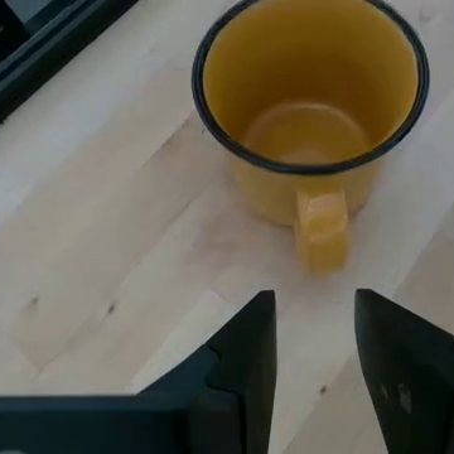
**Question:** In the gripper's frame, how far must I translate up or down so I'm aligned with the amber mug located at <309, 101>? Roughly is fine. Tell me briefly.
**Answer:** Move 43 millimetres up.

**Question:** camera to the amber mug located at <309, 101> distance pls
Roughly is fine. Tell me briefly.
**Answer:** About 285 millimetres from the camera.

